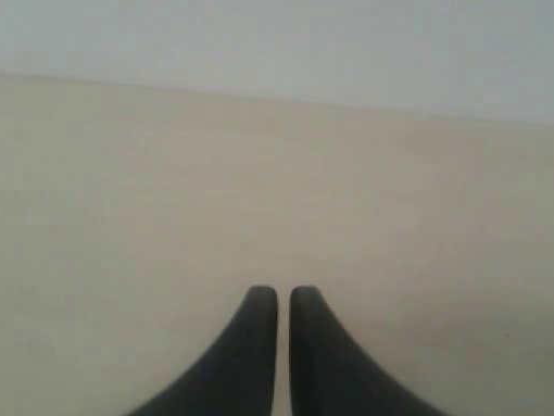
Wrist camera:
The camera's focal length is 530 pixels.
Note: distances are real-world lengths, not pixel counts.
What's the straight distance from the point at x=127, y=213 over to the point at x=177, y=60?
Close to 10.9 inches.
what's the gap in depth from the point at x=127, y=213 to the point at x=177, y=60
Something like 8.0 inches.
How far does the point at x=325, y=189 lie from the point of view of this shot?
19.9 inches.
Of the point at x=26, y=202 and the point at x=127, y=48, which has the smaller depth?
The point at x=26, y=202.
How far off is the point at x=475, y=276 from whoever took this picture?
That's 16.0 inches.
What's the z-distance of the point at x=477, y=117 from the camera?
26.0 inches or so.
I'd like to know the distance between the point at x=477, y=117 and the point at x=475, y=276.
About 12.5 inches.
